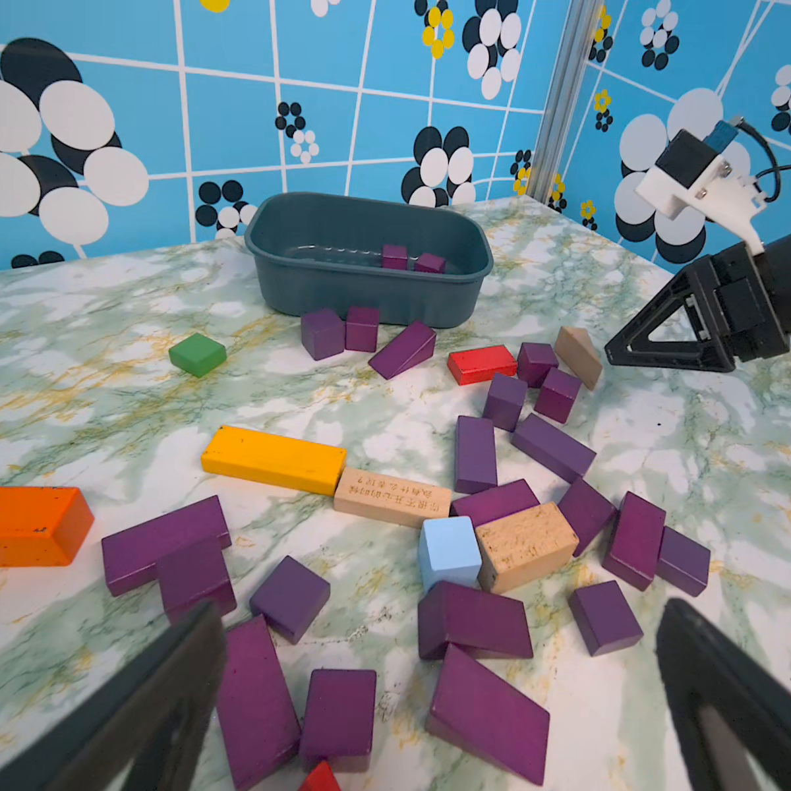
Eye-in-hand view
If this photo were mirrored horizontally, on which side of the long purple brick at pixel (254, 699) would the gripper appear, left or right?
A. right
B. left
B. left
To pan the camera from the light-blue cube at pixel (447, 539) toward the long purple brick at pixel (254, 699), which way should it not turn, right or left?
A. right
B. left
A. right
